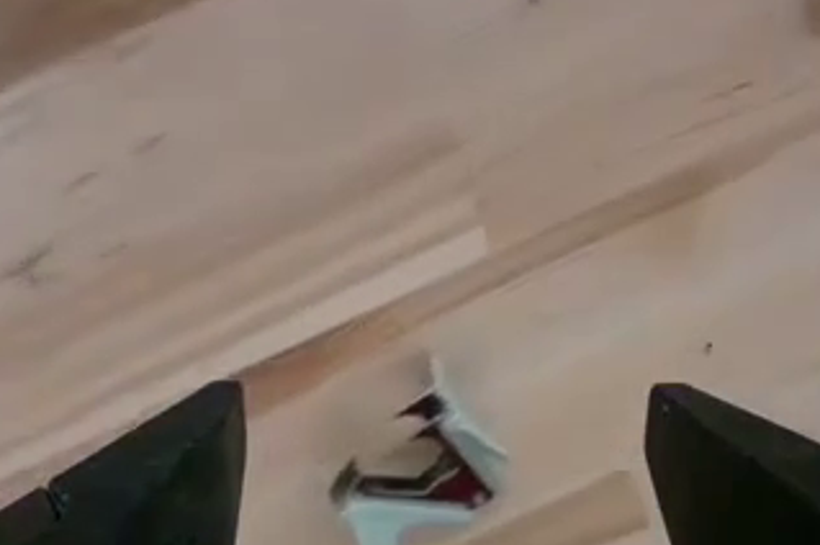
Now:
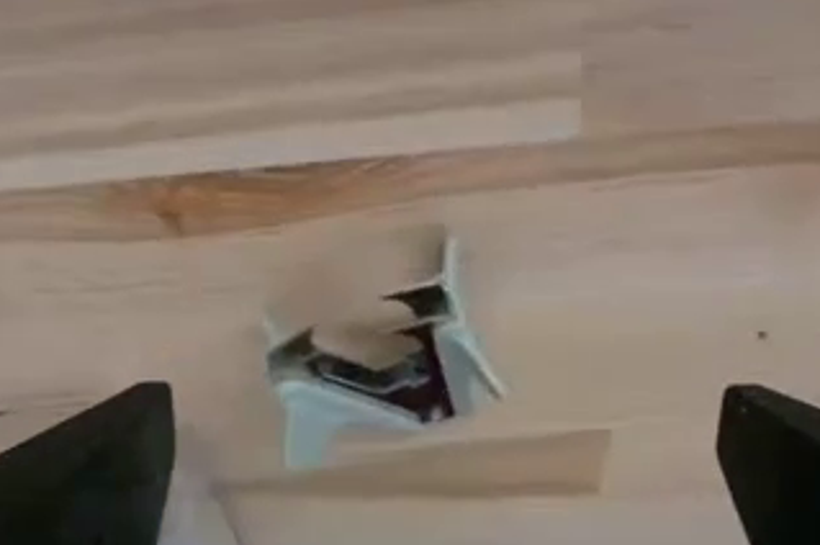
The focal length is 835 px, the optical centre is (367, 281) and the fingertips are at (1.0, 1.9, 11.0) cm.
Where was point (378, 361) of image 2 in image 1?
[414, 469]
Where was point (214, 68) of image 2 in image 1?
[215, 299]
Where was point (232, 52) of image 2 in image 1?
[223, 285]
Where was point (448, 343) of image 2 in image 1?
[456, 433]
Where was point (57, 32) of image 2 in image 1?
[104, 311]
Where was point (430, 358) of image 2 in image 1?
[452, 453]
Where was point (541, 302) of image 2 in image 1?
[519, 381]
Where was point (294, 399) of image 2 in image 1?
[357, 519]
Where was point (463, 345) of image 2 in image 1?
[467, 431]
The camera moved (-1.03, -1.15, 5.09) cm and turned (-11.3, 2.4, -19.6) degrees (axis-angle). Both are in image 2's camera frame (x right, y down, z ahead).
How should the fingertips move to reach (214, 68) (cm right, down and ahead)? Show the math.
Match in image 1: (215, 299)
Lens distortion: small
Corrected for the turn = (215, 299) rotated by (11.3, -2.4, 19.6) degrees = (207, 75)
Shift in x = 207 - 214 = -7 px, too small to triangulate
Estimated depth: about 14.8 cm
Right of the camera = (x - centre x) * depth / focal length = (214 - 367) * 14.8 / 835 = -2.7 cm
Down from the camera = (y - centre y) * depth / focal length = (68 - 281) * 14.8 / 835 = -3.8 cm
Offset = (right, down, depth) - fingertips = (-2.7, -3.8, 14.8) - (1.0, 1.9, 11.0) = (-3.7, -5.7, 3.8) cm
Between the fingers? no
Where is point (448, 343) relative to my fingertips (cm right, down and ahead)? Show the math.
Match in image 1: (456, 433)
Lens distortion: small
Corrected for the turn = (456, 433) rotated by (11.3, -2.4, 19.6) degrees = (393, 284)
Shift in y = 284 - 343 = -59 px
Pixels from centre = 284 - 281 = 3 px
Depth = (focal length * move down - pixels from centre * move ahead) / shift = (835 * (-1.15) - 3 * 5.09) / (-59) = (-960.25 - 15.27) / (-59) = -975.52 / (-59) = 16.5 cm
Right of the camera = (x - centre x) * depth / focal length = (448 - 367) * 16.5 / 835 = 1.6 cm
Down from the camera = (y - centre y) * depth / focal length = (343 - 281) * 16.5 / 835 = 1.2 cm
Offset = (right, down, depth) - fingertips = (1.6, 1.2, 16.5) - (1.0, 1.9, 11.0) = (0.6, -0.7, 5.5) cm
Between the fingers? no
